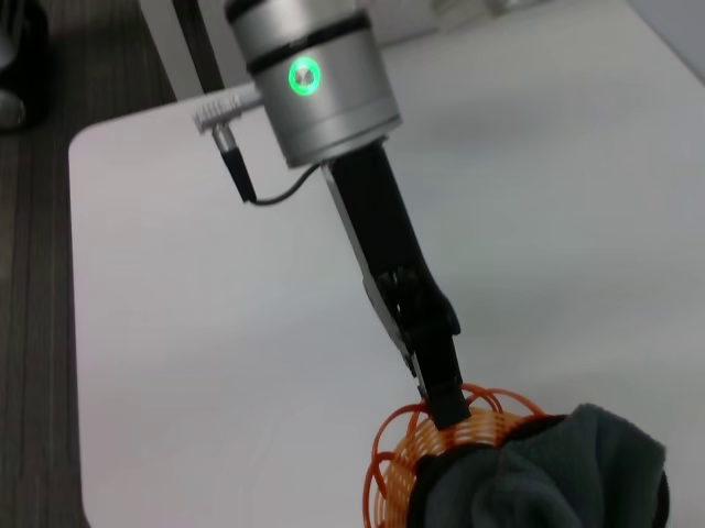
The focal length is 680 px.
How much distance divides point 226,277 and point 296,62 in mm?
263

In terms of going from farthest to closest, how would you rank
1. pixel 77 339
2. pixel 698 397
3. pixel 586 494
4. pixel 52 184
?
pixel 52 184
pixel 77 339
pixel 698 397
pixel 586 494

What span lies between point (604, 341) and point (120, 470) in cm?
31.4

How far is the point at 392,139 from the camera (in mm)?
515

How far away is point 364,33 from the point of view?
9.60 inches

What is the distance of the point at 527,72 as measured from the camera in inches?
20.80

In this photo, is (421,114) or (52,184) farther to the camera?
(52,184)

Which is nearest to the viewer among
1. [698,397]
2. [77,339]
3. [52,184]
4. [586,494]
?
[586,494]

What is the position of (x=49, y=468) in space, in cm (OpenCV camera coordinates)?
(-40.5, 30.0, 98.1)

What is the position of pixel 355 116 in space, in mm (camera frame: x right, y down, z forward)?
(7, -50, 242)

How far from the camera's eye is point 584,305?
1.447 feet

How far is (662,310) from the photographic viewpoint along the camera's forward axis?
43.4 centimetres

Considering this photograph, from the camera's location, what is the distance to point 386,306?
0.257m

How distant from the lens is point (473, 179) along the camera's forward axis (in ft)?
1.613

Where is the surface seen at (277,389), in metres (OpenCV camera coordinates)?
(-0.037, 0.086, 0.443)

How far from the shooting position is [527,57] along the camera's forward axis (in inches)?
21.03

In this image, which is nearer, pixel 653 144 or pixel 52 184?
pixel 653 144

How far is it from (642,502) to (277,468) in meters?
0.234

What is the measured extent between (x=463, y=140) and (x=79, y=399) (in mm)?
325

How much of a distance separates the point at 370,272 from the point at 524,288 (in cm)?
22.3

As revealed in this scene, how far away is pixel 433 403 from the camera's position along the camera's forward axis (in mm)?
275

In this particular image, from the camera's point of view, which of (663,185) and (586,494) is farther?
(663,185)

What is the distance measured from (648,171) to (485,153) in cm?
11.1
